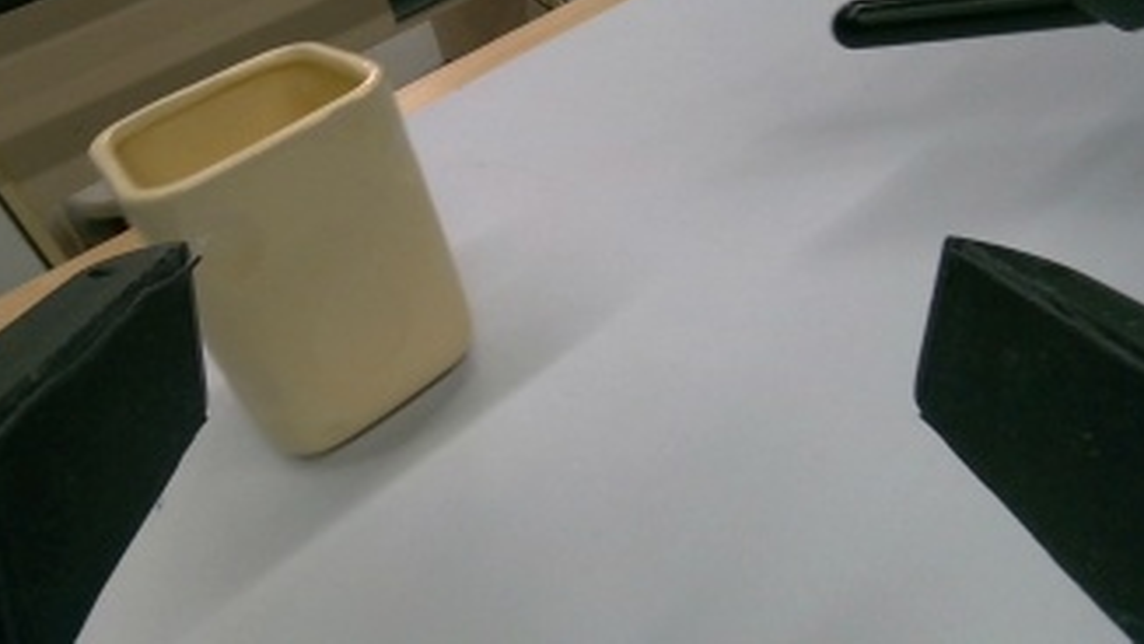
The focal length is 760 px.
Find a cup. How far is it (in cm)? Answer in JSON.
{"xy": [260, 166], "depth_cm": 19.9}
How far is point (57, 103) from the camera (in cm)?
132.9
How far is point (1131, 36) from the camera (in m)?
0.328
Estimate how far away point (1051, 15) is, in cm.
24.0
